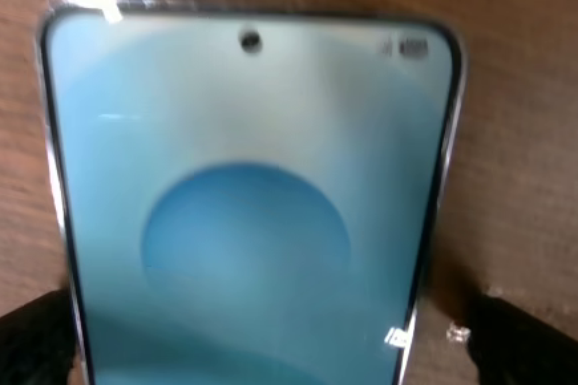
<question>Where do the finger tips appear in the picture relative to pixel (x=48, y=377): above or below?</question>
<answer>Above.</answer>
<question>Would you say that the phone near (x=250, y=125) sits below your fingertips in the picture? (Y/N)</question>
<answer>N.</answer>
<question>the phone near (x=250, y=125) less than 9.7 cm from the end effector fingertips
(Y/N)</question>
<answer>Y.</answer>
